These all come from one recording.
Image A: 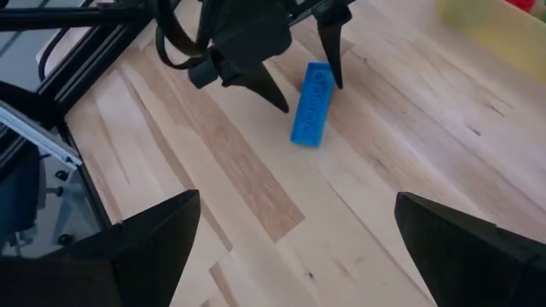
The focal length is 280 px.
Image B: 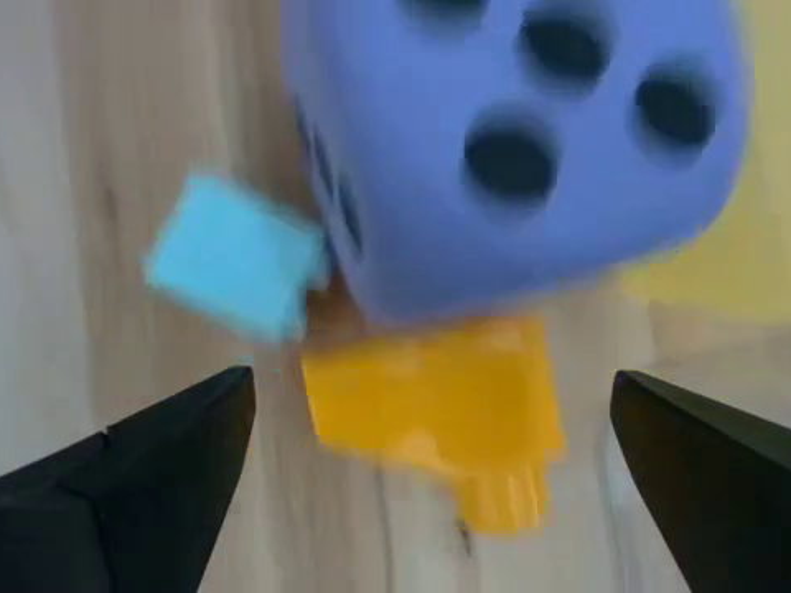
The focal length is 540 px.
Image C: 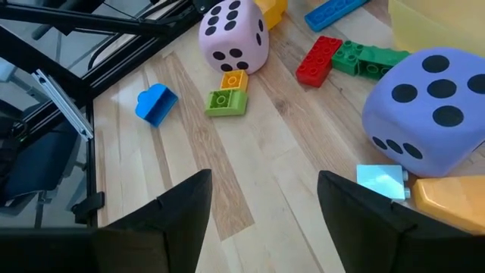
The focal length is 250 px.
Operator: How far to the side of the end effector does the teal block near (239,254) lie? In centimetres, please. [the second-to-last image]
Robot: Best guess: 5.0 centimetres left.
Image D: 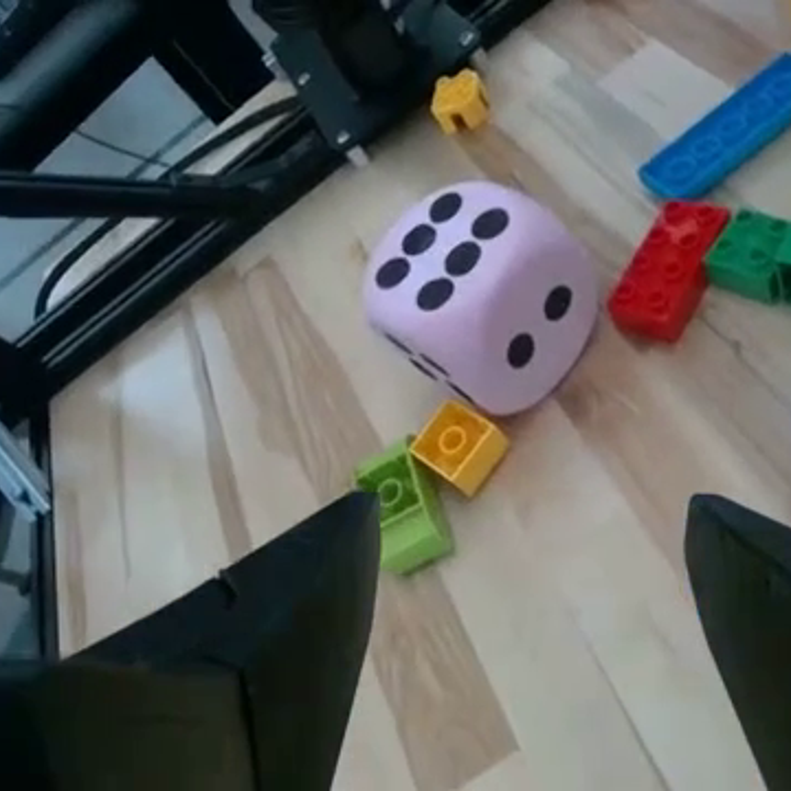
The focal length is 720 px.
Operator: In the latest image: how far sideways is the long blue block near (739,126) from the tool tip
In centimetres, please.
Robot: Around 12.3 centimetres right.
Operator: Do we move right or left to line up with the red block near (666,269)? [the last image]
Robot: For the red block near (666,269), it's right.
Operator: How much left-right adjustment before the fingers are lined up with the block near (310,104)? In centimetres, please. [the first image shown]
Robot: 2.9 centimetres right.
